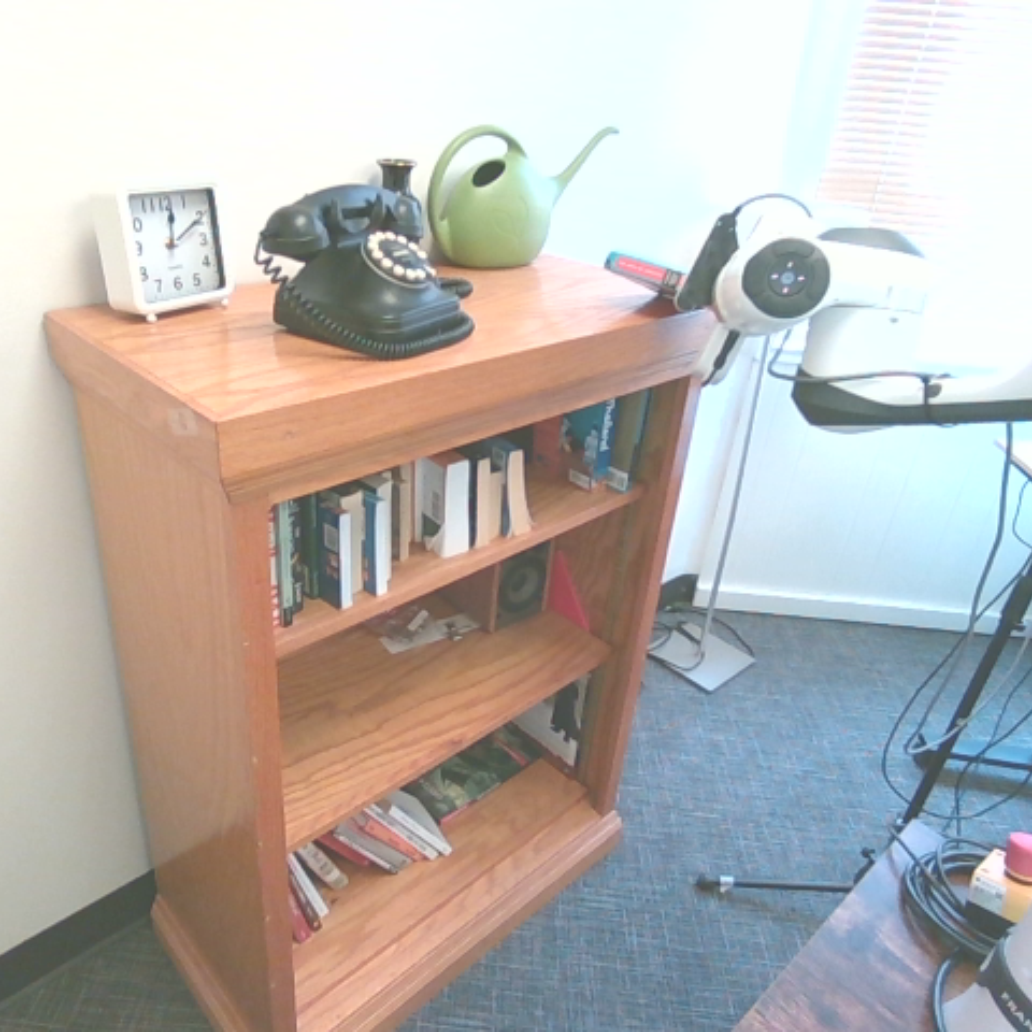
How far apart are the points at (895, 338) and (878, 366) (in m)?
0.03
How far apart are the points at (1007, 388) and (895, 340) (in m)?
0.12
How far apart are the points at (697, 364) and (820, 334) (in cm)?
16.2
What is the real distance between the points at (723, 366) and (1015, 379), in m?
0.30
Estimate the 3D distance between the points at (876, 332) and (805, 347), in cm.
6.6
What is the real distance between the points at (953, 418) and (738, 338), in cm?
25.7
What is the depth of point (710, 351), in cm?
92.3
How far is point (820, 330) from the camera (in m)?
0.79
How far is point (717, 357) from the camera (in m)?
0.91
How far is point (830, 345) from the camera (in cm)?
77.5
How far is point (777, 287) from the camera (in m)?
0.74
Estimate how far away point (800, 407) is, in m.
0.81
